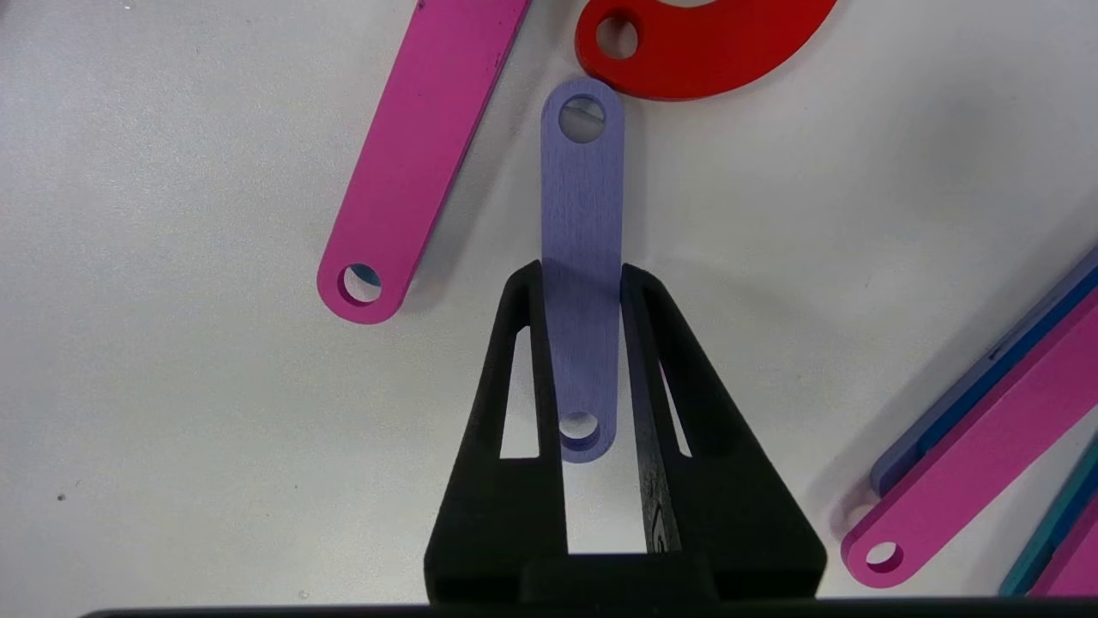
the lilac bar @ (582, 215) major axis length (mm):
85
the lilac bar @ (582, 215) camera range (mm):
121
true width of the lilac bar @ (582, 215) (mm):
17
